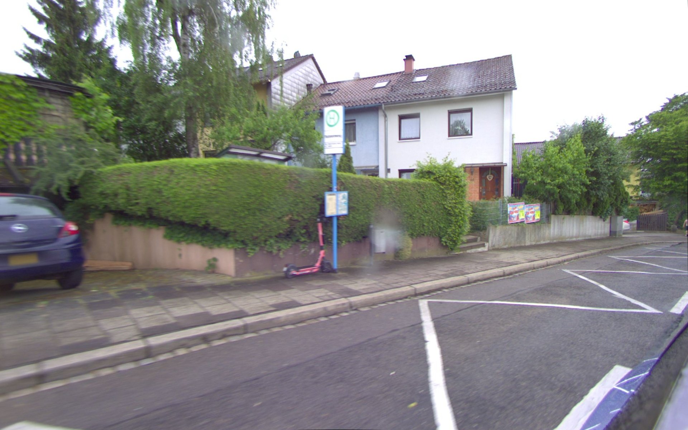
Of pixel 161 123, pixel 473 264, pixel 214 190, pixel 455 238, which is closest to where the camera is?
pixel 214 190

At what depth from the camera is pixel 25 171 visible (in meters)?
8.30

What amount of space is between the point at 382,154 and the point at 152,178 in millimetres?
13576

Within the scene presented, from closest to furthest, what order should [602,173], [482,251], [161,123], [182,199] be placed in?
[182,199]
[482,251]
[161,123]
[602,173]

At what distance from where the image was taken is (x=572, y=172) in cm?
1529

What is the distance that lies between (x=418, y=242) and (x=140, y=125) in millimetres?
11242

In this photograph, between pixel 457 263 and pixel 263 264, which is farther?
pixel 457 263

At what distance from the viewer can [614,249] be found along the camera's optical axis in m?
14.2

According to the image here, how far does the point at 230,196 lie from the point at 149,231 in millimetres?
3124

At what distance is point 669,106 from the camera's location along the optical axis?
1329 inches

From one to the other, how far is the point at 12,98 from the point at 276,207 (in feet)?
23.4

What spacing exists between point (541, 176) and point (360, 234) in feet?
33.9

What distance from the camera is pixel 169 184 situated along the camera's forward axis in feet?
20.9

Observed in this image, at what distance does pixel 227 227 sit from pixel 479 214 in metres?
9.43

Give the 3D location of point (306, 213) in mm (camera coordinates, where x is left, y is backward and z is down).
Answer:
(644, -7017, 43)

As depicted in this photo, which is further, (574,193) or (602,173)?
(602,173)

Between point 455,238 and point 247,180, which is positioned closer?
point 247,180

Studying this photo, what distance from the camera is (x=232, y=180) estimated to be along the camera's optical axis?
5933 mm

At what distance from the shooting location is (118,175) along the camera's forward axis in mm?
7426

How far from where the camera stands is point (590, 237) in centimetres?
1867

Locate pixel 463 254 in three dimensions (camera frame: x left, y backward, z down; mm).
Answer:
(-3726, -10667, 1259)

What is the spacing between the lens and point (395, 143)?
18.6 metres

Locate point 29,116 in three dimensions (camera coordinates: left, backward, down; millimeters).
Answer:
(7406, -8489, -2160)
